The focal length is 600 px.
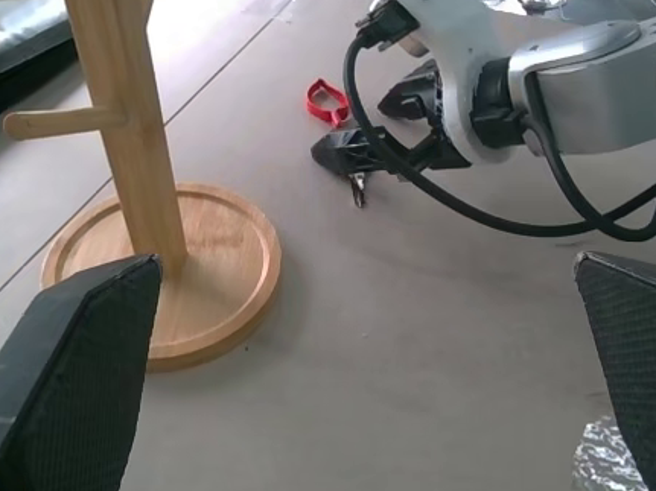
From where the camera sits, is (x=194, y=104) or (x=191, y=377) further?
(x=194, y=104)

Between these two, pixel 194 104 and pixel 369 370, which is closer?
pixel 369 370

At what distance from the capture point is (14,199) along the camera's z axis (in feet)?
1.16

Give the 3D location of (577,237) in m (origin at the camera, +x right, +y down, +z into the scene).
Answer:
(0.139, -0.004, 0.337)

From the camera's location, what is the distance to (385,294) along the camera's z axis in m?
0.31

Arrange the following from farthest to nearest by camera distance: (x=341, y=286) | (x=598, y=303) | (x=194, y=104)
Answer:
(x=194, y=104), (x=341, y=286), (x=598, y=303)

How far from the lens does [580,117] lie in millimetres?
266

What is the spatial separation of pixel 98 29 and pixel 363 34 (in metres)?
0.13

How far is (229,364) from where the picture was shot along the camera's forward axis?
278 mm

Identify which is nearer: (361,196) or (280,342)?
(280,342)

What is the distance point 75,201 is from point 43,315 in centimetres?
30.8

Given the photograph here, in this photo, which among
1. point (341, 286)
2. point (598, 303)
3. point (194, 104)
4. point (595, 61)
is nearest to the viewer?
point (598, 303)

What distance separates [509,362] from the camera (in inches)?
11.21

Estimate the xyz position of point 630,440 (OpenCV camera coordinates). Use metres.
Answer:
(0.042, 0.027, 0.084)

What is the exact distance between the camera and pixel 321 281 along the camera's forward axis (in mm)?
316

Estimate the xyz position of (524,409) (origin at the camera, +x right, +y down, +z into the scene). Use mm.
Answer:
(87, 73, 268)

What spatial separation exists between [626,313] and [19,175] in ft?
1.22

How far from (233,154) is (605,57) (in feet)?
0.74

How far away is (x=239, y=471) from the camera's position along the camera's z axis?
0.792 feet

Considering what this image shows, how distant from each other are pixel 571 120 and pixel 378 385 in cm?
14.7

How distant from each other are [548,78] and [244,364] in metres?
0.19

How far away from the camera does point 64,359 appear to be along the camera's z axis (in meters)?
0.07

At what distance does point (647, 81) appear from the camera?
0.25 meters
